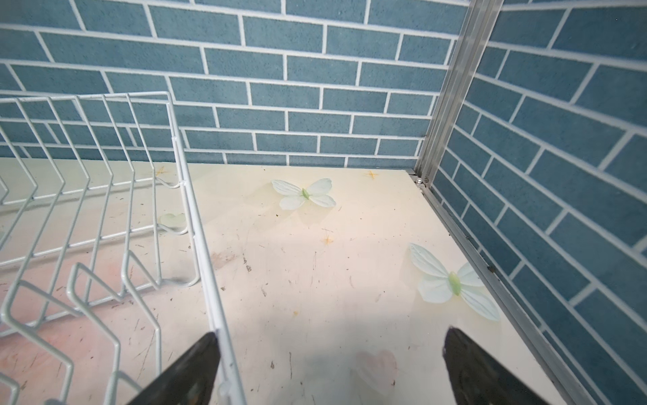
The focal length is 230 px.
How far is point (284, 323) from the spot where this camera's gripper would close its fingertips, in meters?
0.138

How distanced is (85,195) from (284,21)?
1.236 feet

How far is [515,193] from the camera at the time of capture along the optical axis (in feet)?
1.034

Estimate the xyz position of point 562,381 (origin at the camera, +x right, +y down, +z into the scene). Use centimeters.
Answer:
(23.6, 15.9, 22.9)

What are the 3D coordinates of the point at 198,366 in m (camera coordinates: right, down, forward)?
(-0.045, 0.050, 0.078)

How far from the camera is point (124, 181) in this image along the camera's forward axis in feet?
1.186

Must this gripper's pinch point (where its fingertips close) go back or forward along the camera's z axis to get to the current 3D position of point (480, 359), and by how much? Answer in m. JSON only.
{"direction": "back", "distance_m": 0.020}

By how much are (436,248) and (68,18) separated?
588 millimetres

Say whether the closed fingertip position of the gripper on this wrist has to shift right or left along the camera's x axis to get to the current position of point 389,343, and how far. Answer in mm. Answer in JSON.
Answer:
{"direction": "right", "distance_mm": 57}

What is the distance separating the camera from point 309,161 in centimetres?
48.3

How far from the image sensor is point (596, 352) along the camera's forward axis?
0.229 meters

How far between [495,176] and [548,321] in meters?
0.190

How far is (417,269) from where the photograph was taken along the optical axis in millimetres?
280

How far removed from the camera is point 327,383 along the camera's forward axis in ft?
0.605

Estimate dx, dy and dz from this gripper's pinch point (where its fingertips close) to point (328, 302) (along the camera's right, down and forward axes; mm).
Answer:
(0, 37, 144)

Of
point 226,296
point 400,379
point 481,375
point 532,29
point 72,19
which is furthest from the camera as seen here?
point 72,19

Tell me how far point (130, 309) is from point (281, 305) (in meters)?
0.140

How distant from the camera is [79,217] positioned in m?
0.294

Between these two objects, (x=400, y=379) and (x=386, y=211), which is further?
(x=386, y=211)

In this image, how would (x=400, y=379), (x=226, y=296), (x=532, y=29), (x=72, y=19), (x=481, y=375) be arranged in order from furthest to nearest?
(x=72, y=19)
(x=532, y=29)
(x=226, y=296)
(x=400, y=379)
(x=481, y=375)

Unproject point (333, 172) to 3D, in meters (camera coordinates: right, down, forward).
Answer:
(0.008, -0.070, 0.435)

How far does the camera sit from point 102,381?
6.75 inches

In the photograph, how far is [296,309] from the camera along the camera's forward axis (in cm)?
22.9

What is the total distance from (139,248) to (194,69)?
0.900 feet

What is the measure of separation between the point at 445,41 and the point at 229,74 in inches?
14.30

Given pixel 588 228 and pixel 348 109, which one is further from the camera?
pixel 348 109

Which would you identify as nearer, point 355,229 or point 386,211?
point 355,229
